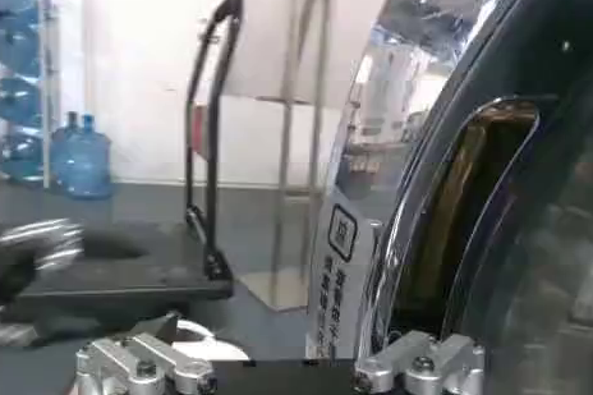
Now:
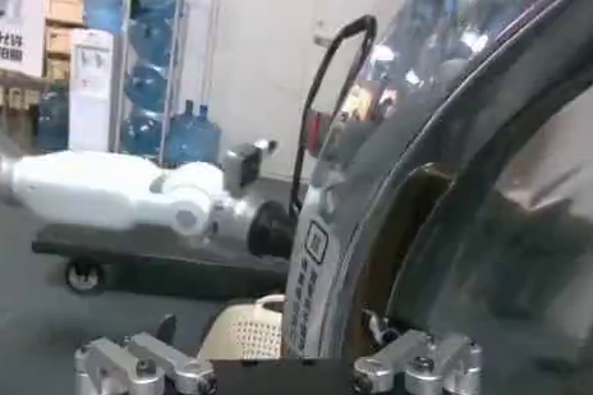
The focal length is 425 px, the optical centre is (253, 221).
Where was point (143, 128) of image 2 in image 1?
[21, 147]
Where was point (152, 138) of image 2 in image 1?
[33, 157]
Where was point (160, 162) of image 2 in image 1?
[46, 183]
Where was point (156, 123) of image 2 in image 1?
[36, 140]
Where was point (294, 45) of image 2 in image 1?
[179, 44]
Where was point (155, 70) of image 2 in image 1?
[25, 82]
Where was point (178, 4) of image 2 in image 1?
[42, 6]
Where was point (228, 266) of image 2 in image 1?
[110, 294]
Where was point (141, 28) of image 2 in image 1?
[0, 35]
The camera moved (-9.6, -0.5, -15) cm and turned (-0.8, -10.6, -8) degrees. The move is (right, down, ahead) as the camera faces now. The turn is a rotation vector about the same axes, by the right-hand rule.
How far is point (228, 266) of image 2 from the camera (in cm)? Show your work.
In image 1: (110, 294)
Lens distortion: small
With the camera's turn undone = (110, 294) rotated by (0.8, 10.6, 8) degrees = (185, 270)
Shift in x = 185 - 228 = -43 px
Pixels from centre = 185 - 253 = -68 px
Depth = (focal length · move right - pixels from centre · move ahead) / shift = (425 · (-9.6) - (-68) · (-15)) / (-43) = (-4080 - 1020) / (-43) = -5100 / (-43) = 118.6 cm
